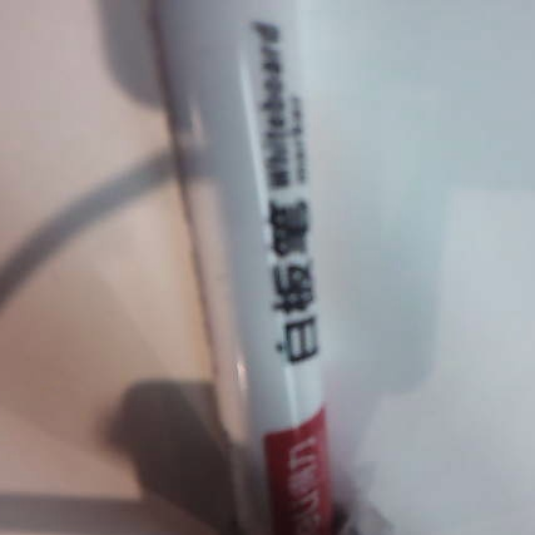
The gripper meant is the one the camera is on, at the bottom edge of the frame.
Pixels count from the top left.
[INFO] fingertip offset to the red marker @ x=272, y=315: 0.1 centimeters to the left / 4.2 centimeters up / 0.1 centimeters back
